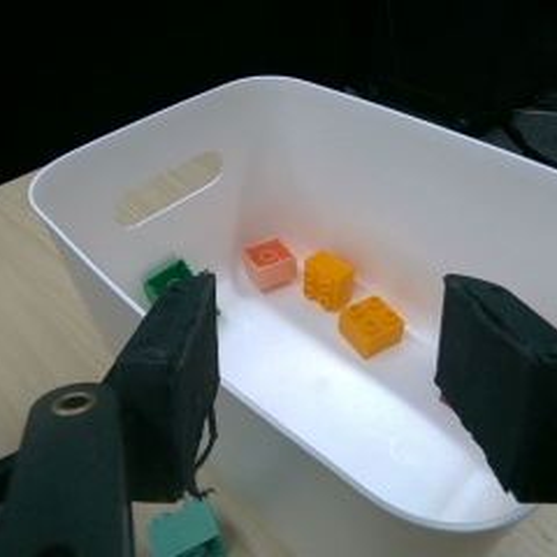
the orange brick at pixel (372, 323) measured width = 3.7 cm
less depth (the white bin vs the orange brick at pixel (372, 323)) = The white bin
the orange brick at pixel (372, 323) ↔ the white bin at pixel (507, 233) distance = 10.3 cm
